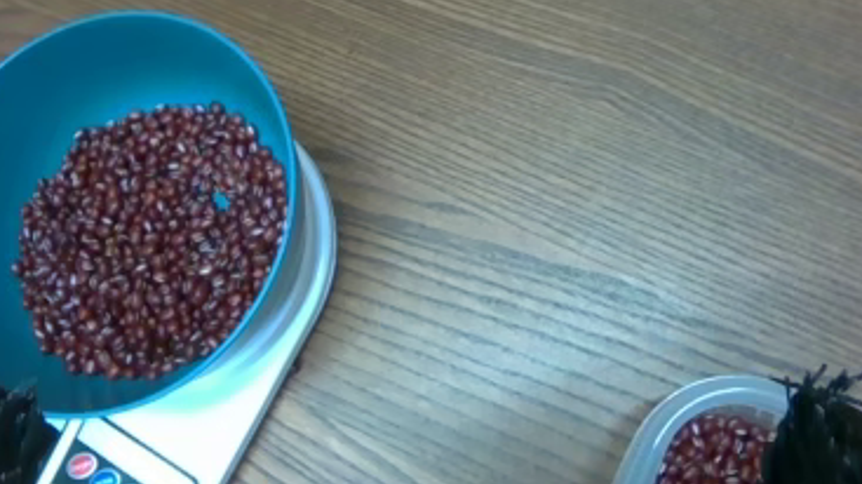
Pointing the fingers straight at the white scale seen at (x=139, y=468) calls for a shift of 126mm left and 209mm down.
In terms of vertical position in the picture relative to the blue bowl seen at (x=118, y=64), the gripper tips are further down.
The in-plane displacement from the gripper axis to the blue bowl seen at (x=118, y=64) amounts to 138mm left and 41mm down.
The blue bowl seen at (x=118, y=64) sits 302mm from the gripper's fingertips.
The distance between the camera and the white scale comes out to 349mm.
